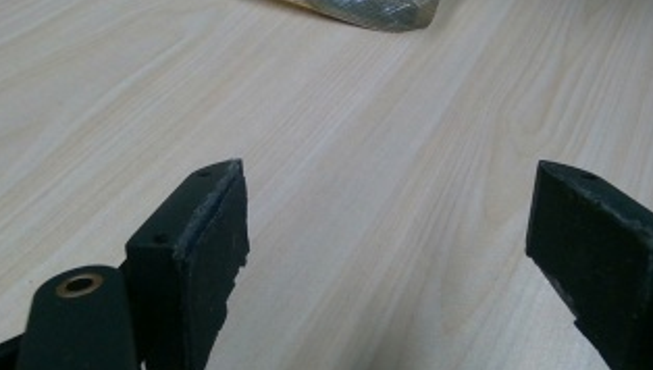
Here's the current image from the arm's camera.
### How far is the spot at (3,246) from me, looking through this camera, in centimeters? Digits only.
15.3

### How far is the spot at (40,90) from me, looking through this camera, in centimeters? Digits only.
19.2

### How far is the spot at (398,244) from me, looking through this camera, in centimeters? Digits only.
15.6

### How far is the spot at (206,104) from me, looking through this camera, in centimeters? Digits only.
19.0

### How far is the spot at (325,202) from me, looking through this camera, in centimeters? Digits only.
16.5

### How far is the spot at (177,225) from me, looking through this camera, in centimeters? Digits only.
7.5

